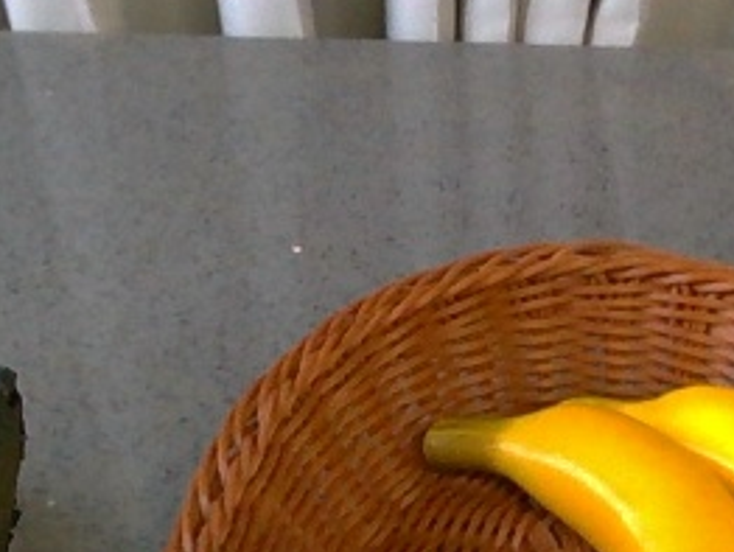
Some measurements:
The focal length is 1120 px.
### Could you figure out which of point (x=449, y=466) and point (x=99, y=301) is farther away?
point (x=99, y=301)

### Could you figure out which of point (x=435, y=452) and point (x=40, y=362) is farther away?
point (x=40, y=362)

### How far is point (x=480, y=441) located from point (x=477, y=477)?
20 millimetres

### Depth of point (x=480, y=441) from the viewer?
362 millimetres

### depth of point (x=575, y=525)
341 millimetres

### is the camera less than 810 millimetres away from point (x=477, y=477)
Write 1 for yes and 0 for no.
1

